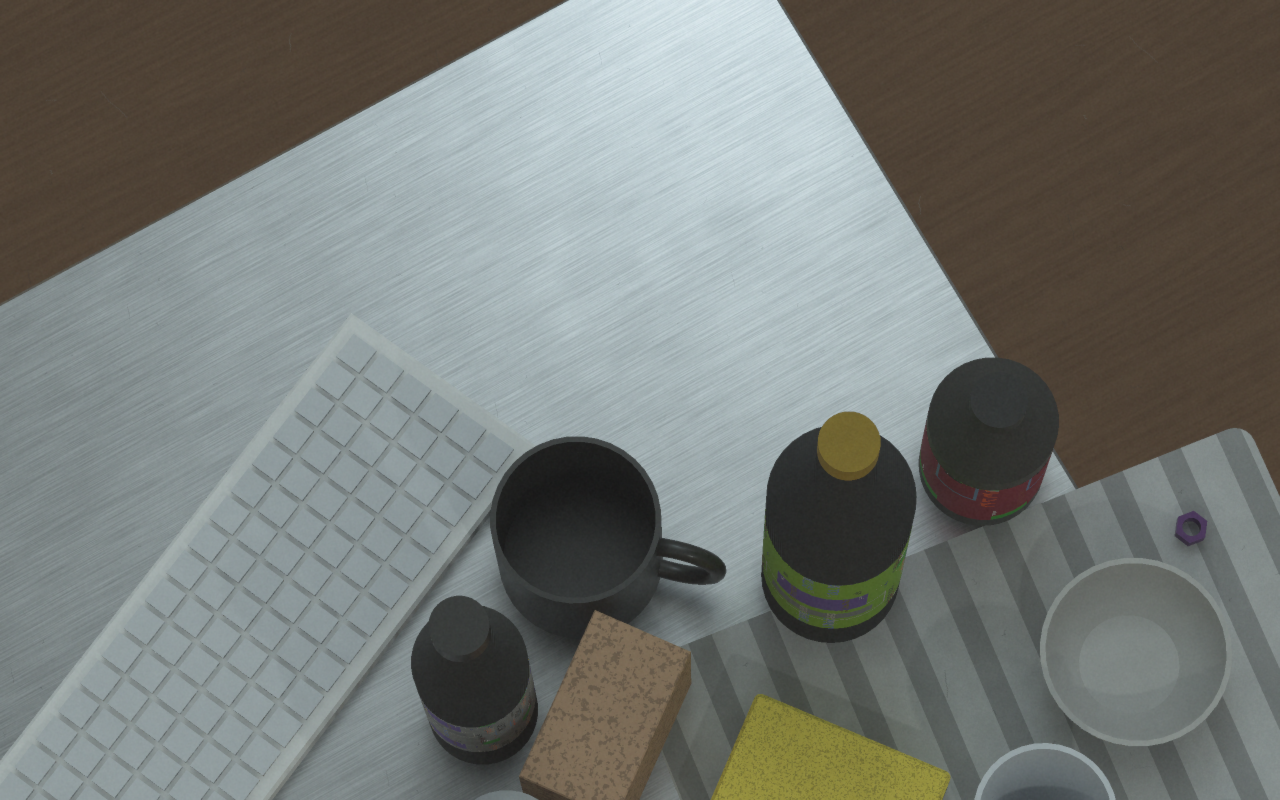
Input: Give me the range from the camera to the surface at (600, 406). [m] Just the number.
Output: 2.3
Input: Tell me the distance from the viewpoint to the mug at (585, 536). [m] Just the number.
Output: 2.3
Input: In this picture, how far from the camera is the bottle at (836, 529)? [m] Just the number.
Output: 2.0
Input: Where along the depth axis is the bowl at (1135, 652), counting from the camera? [m] Just the number.
Output: 2.2
Input: Is the nut at (1194, 519) more distant from the camera than 0.94 m?
Output: Yes
Input: Find out if the surface at (1133, 65) is farther than 2 m from the camera
Output: Yes
Input: In this picture, how far from the camera is the surface at (181, 119)? [m] Just the number.
Output: 3.2
Input: Is the distance from the camera to the surface at (3, 475) smaller than the distance from the camera to the surface at (1228, 319)?
Output: Yes
